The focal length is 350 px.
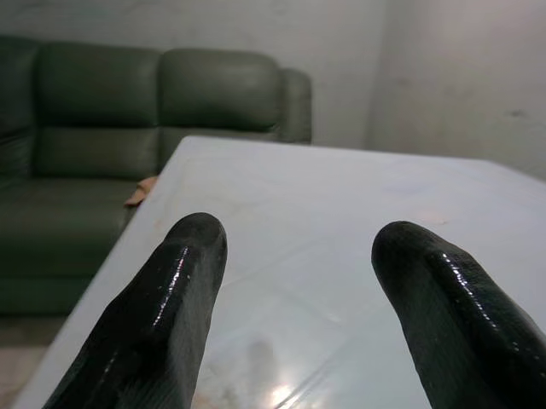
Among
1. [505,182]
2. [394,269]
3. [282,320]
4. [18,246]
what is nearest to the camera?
[394,269]

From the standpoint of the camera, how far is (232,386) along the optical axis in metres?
0.209

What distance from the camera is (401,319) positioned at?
0.289 feet

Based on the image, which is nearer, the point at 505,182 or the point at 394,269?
the point at 394,269

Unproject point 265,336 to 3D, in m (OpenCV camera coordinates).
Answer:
(-0.007, 0.096, 0.250)

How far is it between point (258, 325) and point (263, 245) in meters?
0.119

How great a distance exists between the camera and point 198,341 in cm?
7.6

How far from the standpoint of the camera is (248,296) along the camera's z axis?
0.290 meters

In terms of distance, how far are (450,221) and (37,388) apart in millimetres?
475

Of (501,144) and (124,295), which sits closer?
(124,295)

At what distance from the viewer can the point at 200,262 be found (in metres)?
0.075

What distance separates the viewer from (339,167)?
2.746 feet

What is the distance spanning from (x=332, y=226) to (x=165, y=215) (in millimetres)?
205

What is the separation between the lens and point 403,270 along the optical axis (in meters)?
0.087

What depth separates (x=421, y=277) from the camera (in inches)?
3.04

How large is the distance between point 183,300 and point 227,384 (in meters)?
0.173

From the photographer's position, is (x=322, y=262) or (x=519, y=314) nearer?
(x=519, y=314)

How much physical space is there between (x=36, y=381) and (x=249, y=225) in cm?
24.9

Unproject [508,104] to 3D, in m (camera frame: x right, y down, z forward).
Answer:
(0.624, -0.266, 0.923)

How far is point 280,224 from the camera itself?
16.58 inches

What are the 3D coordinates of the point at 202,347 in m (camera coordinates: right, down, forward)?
(-0.017, 0.034, 0.081)

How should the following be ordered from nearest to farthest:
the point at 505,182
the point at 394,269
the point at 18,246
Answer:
the point at 394,269 < the point at 505,182 < the point at 18,246
